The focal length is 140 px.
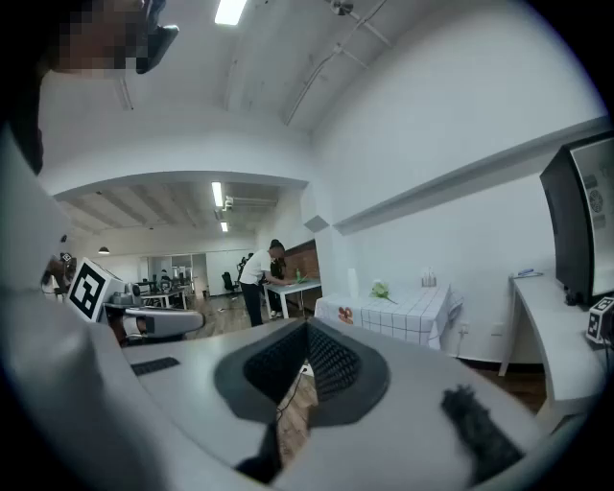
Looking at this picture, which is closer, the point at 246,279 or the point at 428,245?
the point at 428,245

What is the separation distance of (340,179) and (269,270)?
61.73 inches

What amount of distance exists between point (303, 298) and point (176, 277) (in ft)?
17.813

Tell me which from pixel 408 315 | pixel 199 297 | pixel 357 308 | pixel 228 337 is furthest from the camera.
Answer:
pixel 199 297

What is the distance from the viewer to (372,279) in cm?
148.6

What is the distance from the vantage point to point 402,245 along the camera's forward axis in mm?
1174

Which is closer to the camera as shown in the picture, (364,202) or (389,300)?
(389,300)

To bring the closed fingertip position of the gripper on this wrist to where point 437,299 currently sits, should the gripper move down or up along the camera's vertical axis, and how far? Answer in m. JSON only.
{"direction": "down", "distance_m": 0.228}

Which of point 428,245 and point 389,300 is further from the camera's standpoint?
point 428,245

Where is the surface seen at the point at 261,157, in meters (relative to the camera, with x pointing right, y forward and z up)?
(-0.606, 1.623, 1.121)

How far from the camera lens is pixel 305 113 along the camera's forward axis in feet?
5.450

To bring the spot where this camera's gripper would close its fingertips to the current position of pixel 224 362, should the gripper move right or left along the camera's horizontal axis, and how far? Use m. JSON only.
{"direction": "left", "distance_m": 0.028}

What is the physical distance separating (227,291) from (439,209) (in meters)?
6.967

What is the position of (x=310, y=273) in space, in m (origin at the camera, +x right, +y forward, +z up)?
(0.023, 2.712, -0.532)

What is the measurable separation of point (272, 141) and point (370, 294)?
7.174 feet

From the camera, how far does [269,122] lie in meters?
1.747

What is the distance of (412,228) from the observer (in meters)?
1.084

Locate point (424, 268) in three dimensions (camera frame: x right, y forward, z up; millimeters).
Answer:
(828, 871, -160)

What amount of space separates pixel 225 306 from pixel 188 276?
107.49 inches

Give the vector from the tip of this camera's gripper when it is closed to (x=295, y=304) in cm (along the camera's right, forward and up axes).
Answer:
(-34.4, 333.6, -140.9)

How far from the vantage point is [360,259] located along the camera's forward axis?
5.370 feet

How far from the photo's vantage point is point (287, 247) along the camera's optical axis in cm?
336.2

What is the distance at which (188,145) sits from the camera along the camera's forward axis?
120.3 cm

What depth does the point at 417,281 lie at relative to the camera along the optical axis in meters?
1.039

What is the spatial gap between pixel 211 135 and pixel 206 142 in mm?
130

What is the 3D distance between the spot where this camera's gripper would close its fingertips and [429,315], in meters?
0.663

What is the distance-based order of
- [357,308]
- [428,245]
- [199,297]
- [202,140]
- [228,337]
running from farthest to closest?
[199,297]
[202,140]
[428,245]
[357,308]
[228,337]
